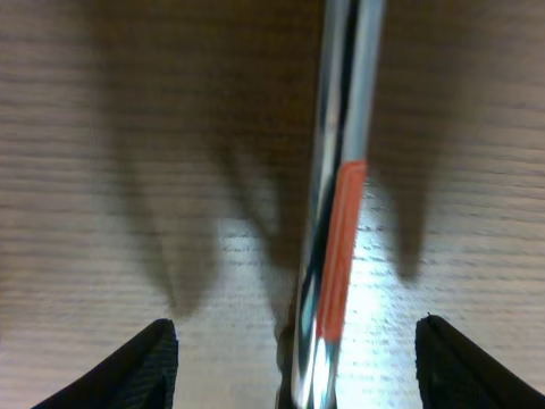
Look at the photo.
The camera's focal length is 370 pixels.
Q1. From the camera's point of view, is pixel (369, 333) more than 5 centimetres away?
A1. yes

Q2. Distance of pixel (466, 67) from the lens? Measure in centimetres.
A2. approx. 7.4 centimetres

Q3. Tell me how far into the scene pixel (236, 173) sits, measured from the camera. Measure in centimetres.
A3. approx. 8.9 centimetres

